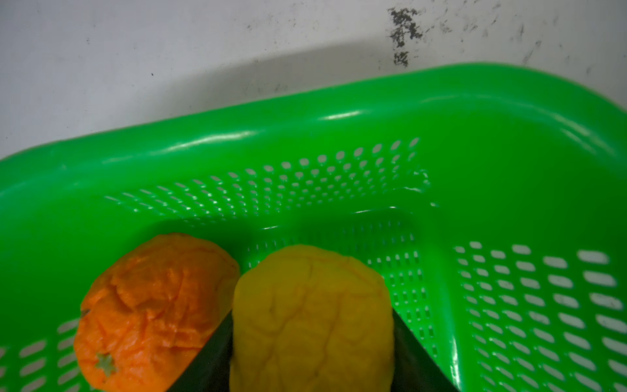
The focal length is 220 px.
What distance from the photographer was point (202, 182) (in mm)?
90

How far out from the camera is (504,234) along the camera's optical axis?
107mm

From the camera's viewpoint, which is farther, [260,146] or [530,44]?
[530,44]

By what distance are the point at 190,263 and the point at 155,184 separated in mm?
44

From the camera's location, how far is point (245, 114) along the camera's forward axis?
7.2 cm

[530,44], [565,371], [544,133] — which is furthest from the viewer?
[530,44]

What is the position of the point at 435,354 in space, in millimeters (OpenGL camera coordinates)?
(84, -104, -150)

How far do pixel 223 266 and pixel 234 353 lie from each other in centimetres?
6.2

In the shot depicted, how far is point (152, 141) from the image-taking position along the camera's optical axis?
0.240 feet

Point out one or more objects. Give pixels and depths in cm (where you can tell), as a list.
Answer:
- green tray (338, 111): 7.3 cm
- orange (149, 298): 9.6 cm
- yellow citrus (312, 278)

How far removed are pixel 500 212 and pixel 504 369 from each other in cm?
8.5

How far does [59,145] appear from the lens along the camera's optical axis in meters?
0.073

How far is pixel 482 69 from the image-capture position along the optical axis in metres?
0.070

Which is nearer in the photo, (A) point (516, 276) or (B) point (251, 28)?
(A) point (516, 276)

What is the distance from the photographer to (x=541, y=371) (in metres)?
0.102

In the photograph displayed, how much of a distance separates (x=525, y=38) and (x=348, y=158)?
0.197 meters

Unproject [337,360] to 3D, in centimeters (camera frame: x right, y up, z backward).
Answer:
(0.7, -4.7, -6.6)

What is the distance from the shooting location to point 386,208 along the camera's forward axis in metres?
0.159
